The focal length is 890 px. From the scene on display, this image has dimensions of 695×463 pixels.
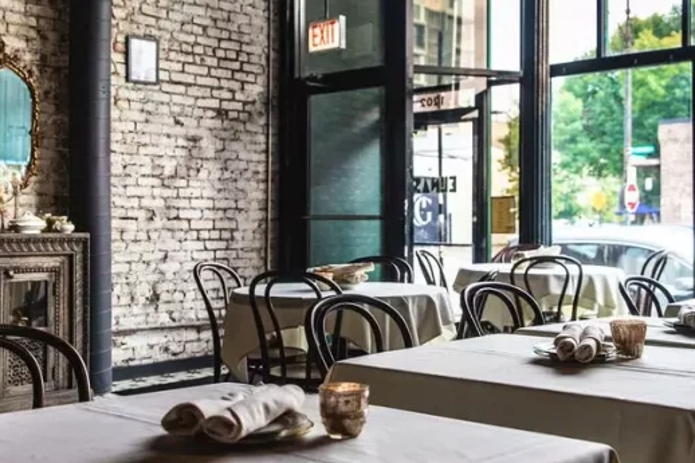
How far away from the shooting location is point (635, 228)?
7293mm

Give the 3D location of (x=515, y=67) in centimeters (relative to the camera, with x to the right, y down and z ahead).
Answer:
(147, -143, 778)

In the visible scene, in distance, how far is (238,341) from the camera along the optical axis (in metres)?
4.73

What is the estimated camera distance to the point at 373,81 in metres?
7.71

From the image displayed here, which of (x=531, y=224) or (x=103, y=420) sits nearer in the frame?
(x=103, y=420)

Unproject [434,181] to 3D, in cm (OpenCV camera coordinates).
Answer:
(76, -43, 779)

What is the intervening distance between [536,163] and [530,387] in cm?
589

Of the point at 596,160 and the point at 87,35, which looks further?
the point at 596,160

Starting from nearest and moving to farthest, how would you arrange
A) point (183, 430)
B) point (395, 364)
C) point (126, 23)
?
point (183, 430) < point (395, 364) < point (126, 23)

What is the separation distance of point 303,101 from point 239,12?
945mm

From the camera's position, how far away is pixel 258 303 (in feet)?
15.2

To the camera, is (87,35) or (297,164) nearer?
(87,35)

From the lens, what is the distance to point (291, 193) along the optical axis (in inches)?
312

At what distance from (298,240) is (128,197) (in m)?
1.66

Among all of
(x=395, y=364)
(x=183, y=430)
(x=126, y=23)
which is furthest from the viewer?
(x=126, y=23)

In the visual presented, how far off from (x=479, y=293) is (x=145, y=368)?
13.2 ft

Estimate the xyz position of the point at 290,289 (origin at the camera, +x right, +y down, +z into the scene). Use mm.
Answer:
(-335, 340, 5243)

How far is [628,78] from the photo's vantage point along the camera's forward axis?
735cm

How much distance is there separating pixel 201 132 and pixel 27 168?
158 cm

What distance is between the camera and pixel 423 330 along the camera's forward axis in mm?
4841

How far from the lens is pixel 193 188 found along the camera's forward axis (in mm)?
7277

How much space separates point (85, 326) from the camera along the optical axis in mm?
5759

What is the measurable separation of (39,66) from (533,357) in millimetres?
5033
